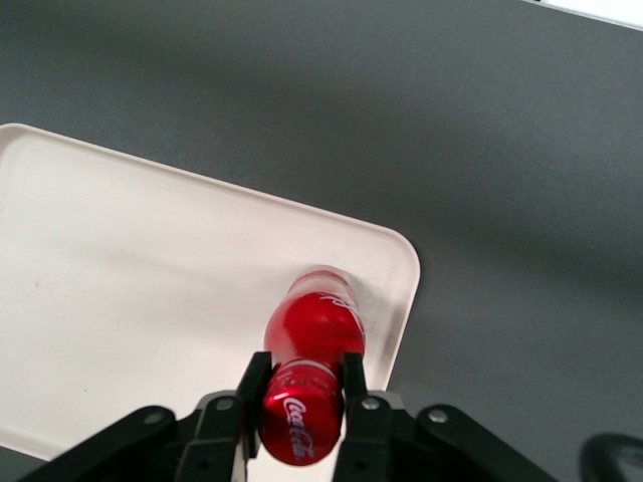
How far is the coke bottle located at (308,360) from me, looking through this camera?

Approx. 13.8 centimetres.

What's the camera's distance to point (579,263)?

Approx. 30.7 centimetres.

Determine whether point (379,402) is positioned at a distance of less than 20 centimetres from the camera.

Yes.

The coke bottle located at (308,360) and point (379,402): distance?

Approx. 3.7 centimetres.

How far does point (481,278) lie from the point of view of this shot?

Approx. 31.1 centimetres.

